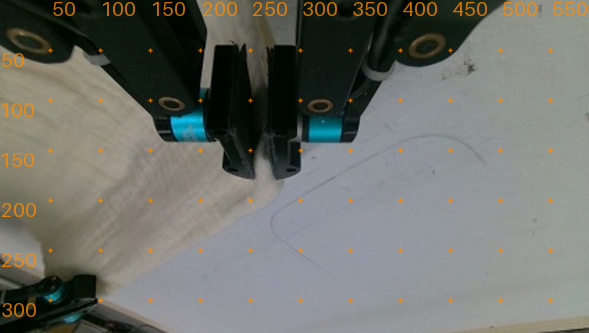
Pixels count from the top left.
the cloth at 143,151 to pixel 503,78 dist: 195 millimetres
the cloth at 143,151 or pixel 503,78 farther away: The cloth at 143,151
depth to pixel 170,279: 328 millimetres
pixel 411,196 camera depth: 179 millimetres
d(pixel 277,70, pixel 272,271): 228 millimetres
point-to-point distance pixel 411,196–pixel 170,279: 275 millimetres
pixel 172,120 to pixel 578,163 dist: 182 millimetres
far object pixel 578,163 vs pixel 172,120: Pixel 578,163
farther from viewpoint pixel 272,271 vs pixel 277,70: Pixel 272,271
